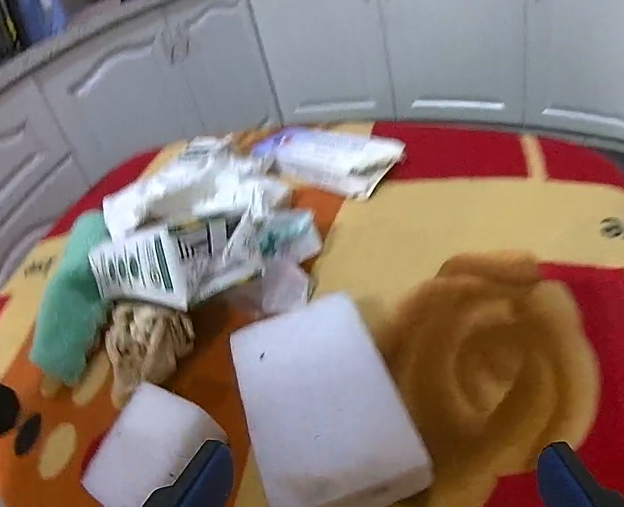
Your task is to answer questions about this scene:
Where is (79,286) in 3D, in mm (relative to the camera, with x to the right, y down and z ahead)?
(-154, 13, 238)

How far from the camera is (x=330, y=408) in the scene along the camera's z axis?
132mm

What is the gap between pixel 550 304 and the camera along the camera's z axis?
0.572ft

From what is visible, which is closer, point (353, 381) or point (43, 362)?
point (353, 381)

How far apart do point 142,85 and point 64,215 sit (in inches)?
24.28

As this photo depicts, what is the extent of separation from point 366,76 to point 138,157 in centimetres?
108.1

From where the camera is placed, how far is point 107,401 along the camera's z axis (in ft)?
0.661

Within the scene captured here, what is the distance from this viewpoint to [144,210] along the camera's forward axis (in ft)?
0.755

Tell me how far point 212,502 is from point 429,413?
98 mm

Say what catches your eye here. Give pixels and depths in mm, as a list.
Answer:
- large foam block (327, 408): 132 mm

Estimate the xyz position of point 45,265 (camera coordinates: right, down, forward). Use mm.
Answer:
(-279, -3, 361)

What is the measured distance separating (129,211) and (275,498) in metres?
0.185

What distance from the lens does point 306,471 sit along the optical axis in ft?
0.386

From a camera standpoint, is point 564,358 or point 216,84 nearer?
point 564,358

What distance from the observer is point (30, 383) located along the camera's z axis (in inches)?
9.25

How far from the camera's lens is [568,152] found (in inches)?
10.80

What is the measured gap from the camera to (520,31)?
1.030 m

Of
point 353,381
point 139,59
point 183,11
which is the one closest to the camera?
point 353,381
